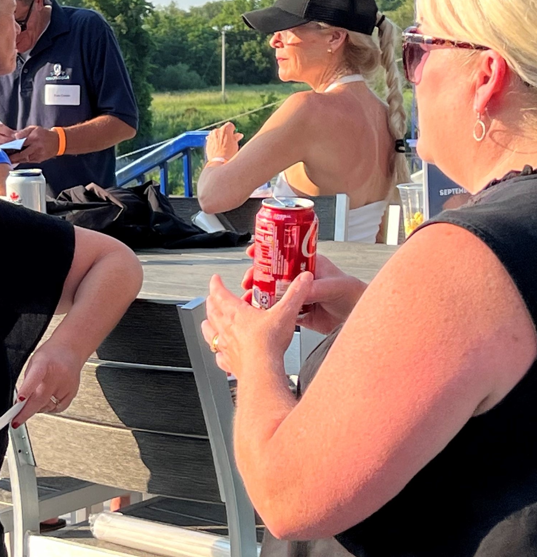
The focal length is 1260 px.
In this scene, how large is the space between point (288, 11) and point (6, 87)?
140 cm

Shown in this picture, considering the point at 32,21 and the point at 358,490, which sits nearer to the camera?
the point at 358,490

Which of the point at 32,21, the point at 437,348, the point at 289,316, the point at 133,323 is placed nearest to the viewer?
the point at 437,348

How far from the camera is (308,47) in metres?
3.80

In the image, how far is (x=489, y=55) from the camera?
4.06 ft

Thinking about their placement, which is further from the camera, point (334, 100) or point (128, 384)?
point (334, 100)

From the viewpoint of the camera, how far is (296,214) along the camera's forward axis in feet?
5.07

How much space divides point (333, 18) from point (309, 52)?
0.14 metres

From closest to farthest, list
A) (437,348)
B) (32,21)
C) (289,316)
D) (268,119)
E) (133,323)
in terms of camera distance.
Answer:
(437,348) → (289,316) → (133,323) → (268,119) → (32,21)

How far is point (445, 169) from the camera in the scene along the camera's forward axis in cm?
134

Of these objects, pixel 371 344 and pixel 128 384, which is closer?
pixel 371 344

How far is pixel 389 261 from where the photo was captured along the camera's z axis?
3.62ft

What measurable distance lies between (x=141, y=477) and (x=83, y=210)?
82 cm

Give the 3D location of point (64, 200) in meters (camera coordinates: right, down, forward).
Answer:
(-0.46, -0.17, 2.80)

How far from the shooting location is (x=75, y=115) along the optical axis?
15.1 ft

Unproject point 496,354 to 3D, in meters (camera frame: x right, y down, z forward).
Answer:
(0.19, 0.06, 1.08)

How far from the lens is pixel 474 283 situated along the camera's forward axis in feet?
3.56

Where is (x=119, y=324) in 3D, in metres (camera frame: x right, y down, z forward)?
(-0.24, 0.07, 2.02)

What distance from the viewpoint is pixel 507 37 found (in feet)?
4.00

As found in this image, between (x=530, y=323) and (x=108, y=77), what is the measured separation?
373 centimetres

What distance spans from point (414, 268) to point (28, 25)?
3719mm

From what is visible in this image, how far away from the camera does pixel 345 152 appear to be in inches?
146

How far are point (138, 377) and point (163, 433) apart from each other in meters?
0.10
